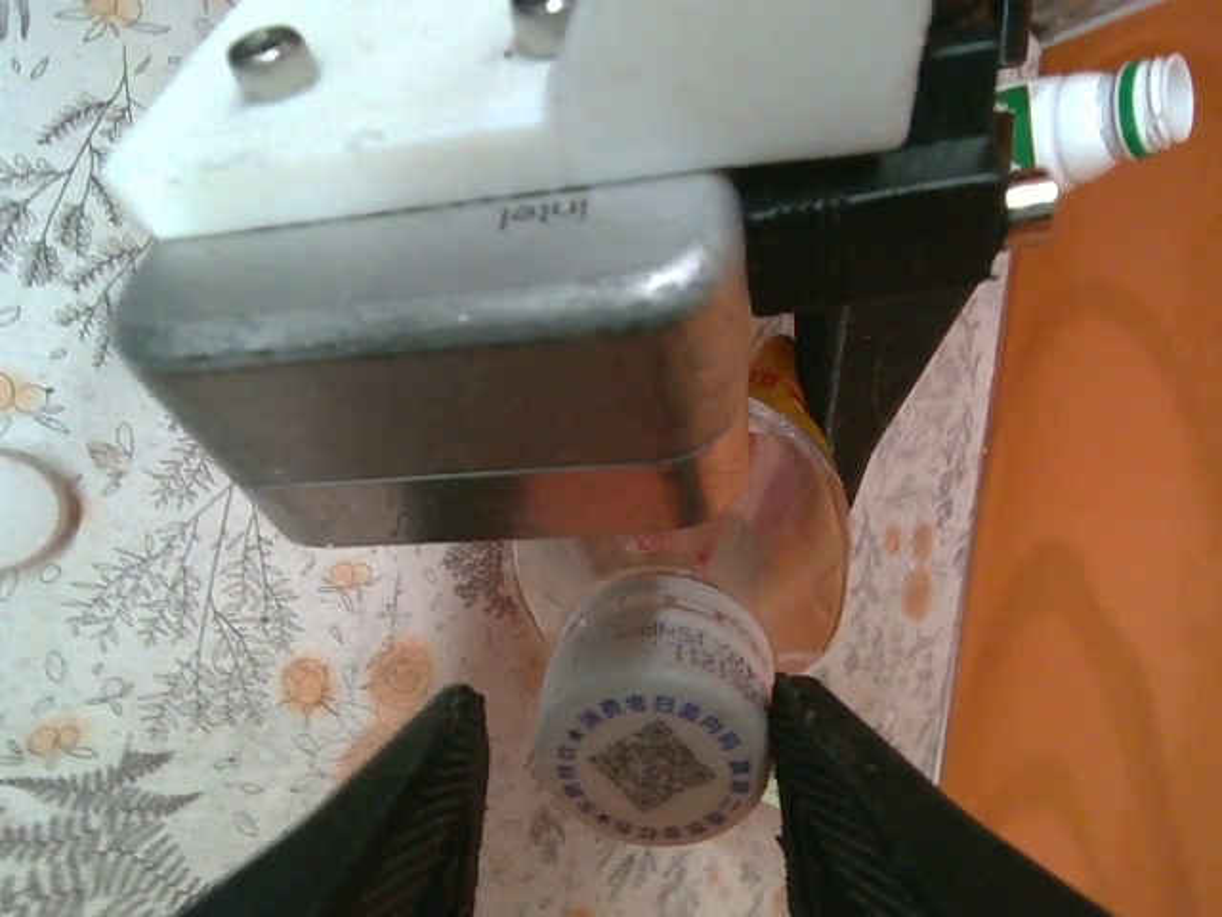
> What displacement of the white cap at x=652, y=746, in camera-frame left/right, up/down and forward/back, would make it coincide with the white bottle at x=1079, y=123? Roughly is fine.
20 cm right; 18 cm up; 24 cm forward.
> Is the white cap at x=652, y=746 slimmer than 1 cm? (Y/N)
N.
